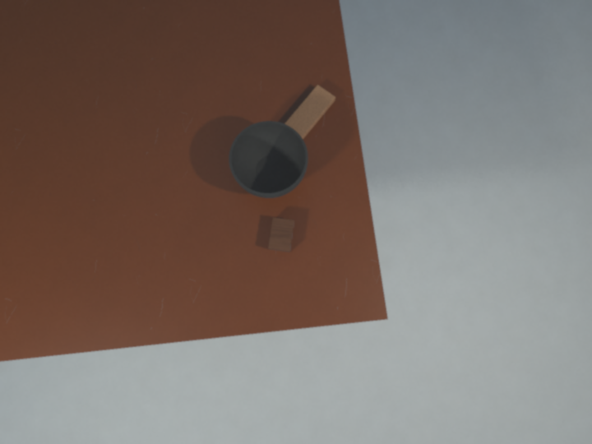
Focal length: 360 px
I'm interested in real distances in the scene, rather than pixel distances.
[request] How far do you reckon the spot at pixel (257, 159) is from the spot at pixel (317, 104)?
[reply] 18 cm.
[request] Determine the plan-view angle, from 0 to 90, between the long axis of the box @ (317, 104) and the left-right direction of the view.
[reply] 52 degrees.
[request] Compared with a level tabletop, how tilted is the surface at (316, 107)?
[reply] 0 degrees.
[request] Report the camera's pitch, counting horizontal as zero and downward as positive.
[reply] 78 degrees.
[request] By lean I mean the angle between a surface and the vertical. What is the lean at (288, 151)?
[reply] 45 degrees.
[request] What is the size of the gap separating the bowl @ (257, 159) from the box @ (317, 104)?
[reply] 3 cm.
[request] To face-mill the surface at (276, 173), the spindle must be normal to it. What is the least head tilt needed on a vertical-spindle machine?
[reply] 0 degrees.
